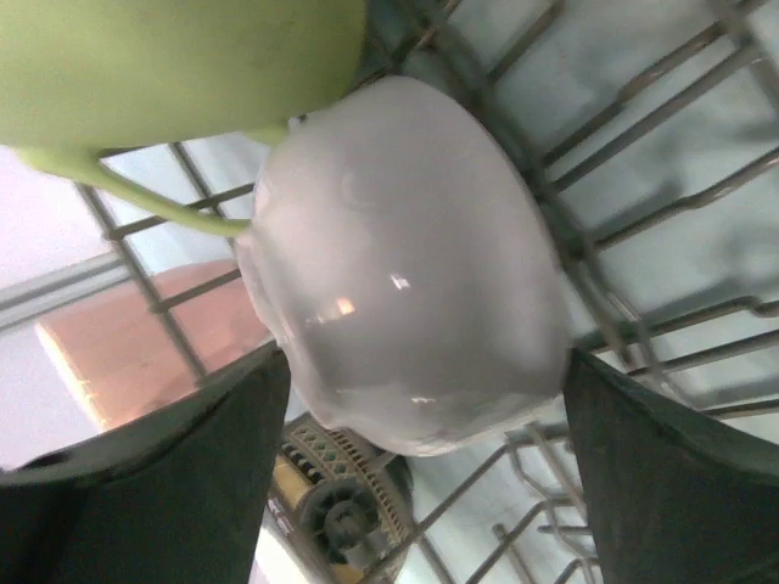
<question>Do you disagree or agree: the gripper isn't to the left of the yellow-green mug in the wrist camera image.</question>
<answer>Agree</answer>
<question>Which edge of the photo, left or right, is the yellow-green mug nearer to?</question>
<answer>Left</answer>
